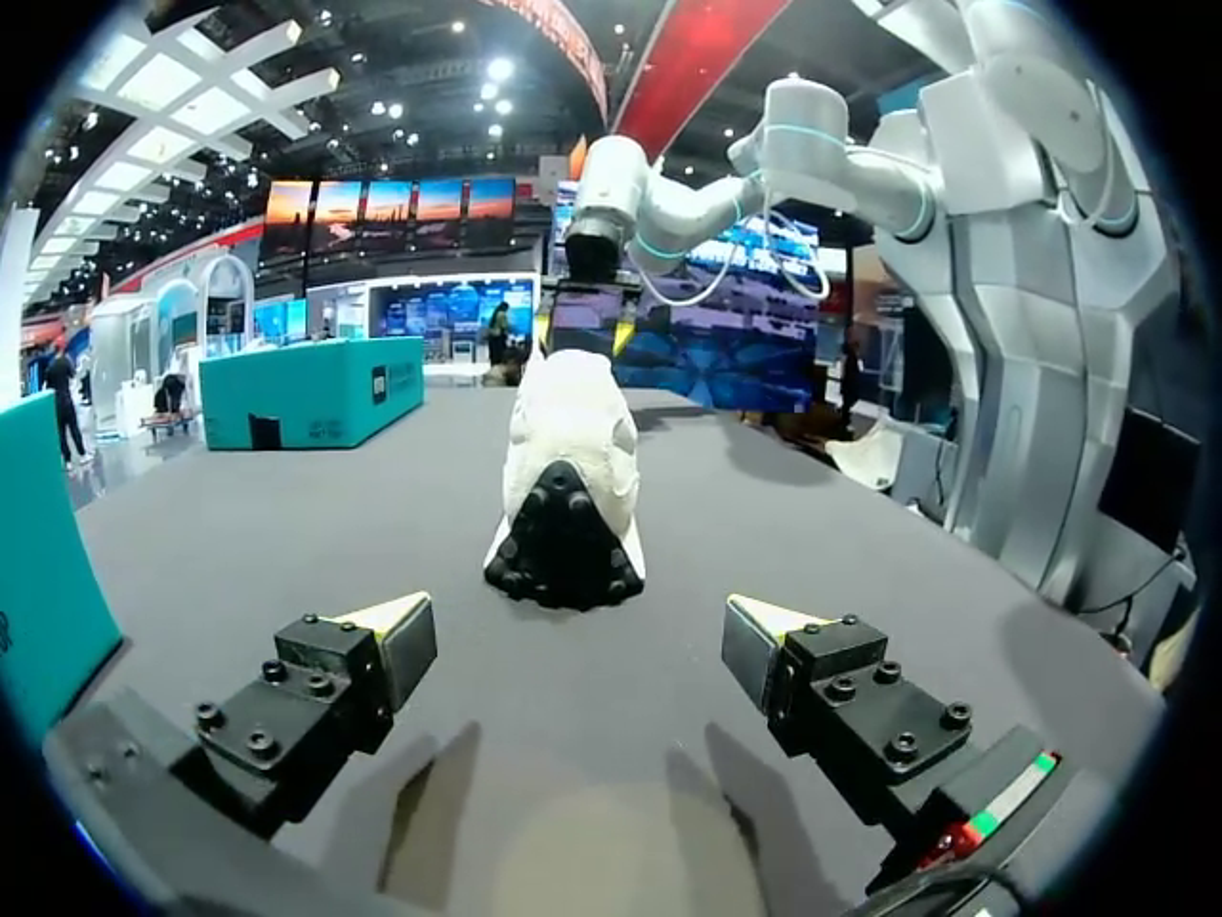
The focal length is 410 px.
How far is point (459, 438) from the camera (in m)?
0.531
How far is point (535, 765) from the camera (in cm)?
10.9
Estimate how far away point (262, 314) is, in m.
4.667
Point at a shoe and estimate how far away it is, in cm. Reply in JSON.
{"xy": [566, 545], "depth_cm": 19.1}
